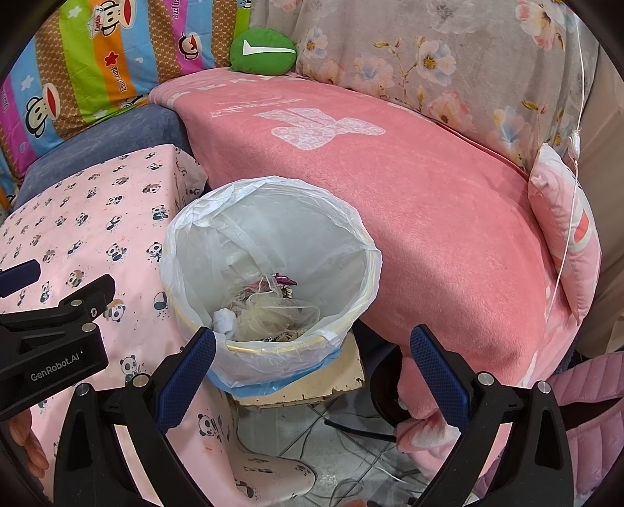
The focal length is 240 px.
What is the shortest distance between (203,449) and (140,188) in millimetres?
397

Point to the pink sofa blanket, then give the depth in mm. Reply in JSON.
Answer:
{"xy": [410, 187], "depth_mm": 354}

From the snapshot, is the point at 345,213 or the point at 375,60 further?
the point at 375,60

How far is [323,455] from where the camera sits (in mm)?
676

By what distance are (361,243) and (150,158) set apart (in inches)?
18.28

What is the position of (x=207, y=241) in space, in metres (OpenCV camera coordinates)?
(-0.146, -0.028, 0.308)

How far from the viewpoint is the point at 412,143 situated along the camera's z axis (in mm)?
486

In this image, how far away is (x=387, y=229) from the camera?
0.293 m

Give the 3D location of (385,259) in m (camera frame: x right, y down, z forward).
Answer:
(0.093, -0.003, 0.305)

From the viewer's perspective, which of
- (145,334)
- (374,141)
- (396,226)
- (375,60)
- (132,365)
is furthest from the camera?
(375,60)

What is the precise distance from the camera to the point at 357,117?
54.3cm

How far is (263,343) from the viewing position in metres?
0.198

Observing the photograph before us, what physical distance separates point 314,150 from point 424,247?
237 millimetres

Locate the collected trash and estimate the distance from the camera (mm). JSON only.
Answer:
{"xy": [269, 308], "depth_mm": 383}

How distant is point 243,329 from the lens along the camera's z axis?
13.96 inches

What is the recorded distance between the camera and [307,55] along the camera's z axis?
2.763 feet

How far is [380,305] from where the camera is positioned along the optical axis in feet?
1.129

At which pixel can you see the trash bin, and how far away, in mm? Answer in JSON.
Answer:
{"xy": [273, 218], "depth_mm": 372}

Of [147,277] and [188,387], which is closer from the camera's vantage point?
[188,387]

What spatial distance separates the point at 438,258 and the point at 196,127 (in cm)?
65.5
